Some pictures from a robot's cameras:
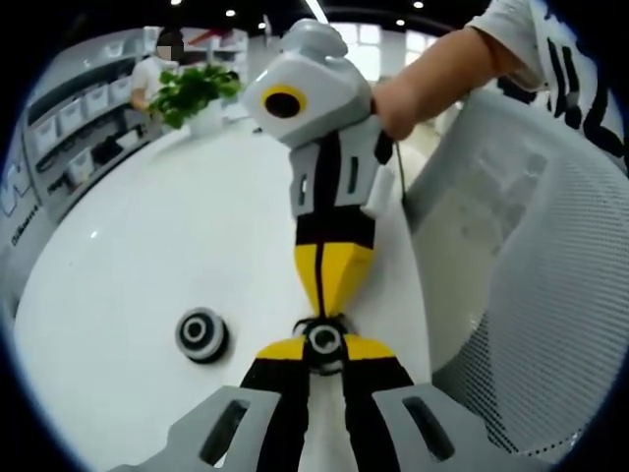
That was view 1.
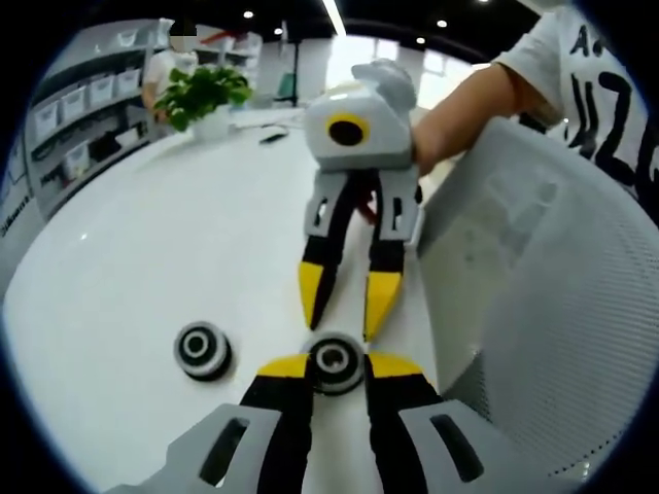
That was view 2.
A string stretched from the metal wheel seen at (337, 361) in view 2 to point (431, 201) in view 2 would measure 230 millimeters.
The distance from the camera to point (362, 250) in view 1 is 127 millimeters.
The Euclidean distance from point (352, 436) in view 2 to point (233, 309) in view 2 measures 133 millimeters.
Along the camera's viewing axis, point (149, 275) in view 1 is 179 millimeters out.
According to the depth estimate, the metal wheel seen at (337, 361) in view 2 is 128 millimeters from the camera.
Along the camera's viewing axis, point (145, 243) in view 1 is 218 millimeters out.
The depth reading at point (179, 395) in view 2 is 100 millimeters.
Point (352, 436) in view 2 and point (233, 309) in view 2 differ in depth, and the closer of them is point (352, 436) in view 2.
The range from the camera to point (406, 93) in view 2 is 115 millimeters.
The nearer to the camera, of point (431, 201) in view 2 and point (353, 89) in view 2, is point (353, 89) in view 2.
